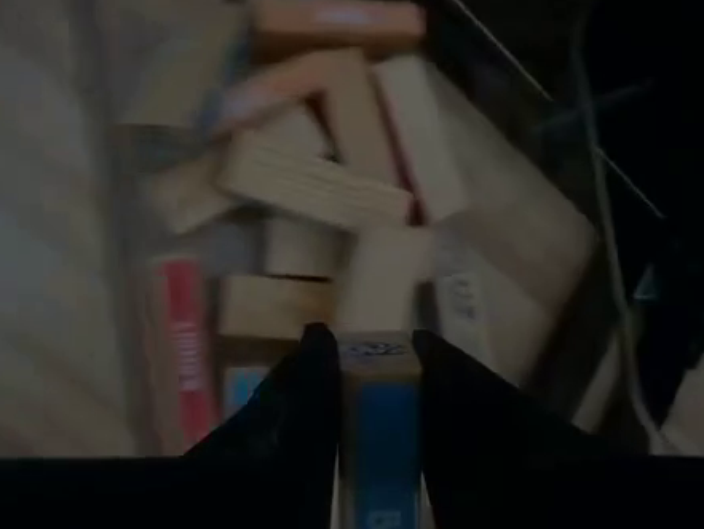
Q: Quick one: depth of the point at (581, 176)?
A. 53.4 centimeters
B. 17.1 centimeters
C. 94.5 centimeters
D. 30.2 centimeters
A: D.
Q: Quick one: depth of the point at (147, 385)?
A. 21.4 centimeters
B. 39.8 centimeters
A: A.
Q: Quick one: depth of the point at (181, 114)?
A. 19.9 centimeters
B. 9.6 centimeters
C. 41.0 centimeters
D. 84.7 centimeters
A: A.
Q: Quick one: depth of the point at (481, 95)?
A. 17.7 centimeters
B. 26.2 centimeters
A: B.
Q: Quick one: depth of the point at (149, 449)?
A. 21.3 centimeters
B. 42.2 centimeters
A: A.
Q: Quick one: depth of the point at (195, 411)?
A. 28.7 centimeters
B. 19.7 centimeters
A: B.
